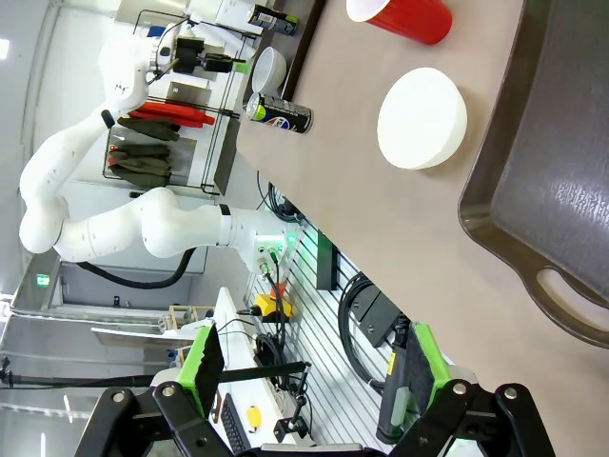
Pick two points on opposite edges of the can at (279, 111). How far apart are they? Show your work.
Real size ≈ 4.9 cm
Edges: (276, 126), (283, 100)
Apparent size = sqrt((283 - 276)^2 + (126 - 100)^2) = 27 px
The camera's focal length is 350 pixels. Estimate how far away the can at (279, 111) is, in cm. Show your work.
Distance = focal length * real size / apparent size = 350 * 4.9 / 27 = 63.5 cm
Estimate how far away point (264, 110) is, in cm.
56.7
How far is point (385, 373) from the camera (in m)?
0.602
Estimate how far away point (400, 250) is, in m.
0.410
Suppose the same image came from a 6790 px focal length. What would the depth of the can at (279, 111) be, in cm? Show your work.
Distance = focal length * real size / apparent size = 6790 * 4.9 / 27 = 1232.3 cm
